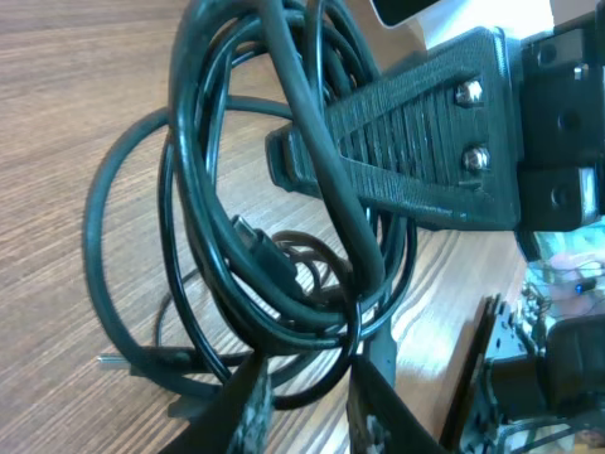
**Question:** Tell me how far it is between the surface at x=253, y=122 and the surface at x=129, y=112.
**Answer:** 0.126 meters

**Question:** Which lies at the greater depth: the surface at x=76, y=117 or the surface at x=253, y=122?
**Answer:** The surface at x=253, y=122

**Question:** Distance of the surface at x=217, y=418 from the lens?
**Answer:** 0.063 meters

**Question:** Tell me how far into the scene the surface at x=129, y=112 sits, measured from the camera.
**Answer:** 0.344 meters

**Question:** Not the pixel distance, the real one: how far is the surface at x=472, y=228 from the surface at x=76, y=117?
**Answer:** 0.304 meters

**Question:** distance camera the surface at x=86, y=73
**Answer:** 0.335 meters

